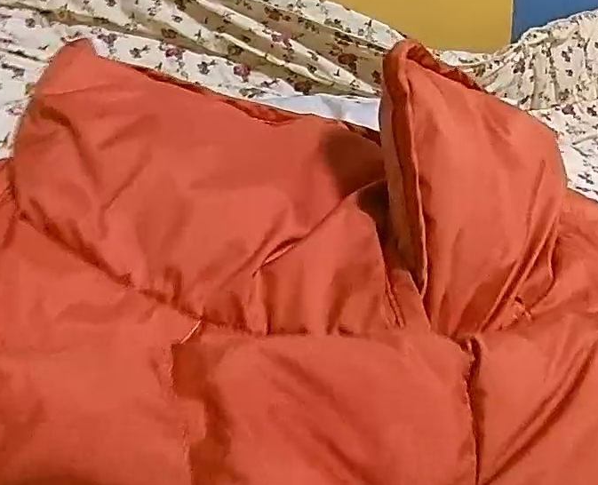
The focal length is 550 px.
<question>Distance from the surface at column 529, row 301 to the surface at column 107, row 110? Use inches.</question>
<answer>6.1 in</answer>
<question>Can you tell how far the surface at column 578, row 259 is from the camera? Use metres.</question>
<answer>0.196 m</answer>
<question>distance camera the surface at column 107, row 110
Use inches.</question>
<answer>7.1 in</answer>
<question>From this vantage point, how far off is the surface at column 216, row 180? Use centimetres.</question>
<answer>16.5 cm</answer>
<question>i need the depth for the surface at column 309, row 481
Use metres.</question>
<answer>0.103 m</answer>
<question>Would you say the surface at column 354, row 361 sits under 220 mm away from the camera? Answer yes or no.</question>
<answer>yes</answer>
